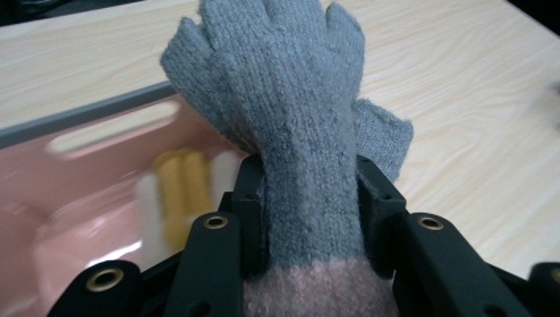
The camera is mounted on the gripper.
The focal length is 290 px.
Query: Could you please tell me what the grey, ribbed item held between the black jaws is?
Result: It is a knitted glove.
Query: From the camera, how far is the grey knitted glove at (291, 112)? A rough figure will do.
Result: 9 cm or so.
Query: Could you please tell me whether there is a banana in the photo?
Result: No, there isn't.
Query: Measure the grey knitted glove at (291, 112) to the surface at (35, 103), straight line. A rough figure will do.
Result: Around 30 cm, point to point.
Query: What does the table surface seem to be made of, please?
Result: Light wood or wood-effect laminate.
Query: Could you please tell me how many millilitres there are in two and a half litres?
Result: There are 2,500 millilitres in two and a half litres.
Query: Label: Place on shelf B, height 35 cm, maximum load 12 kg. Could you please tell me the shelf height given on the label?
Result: The label gives a shelf height of 35 cm.
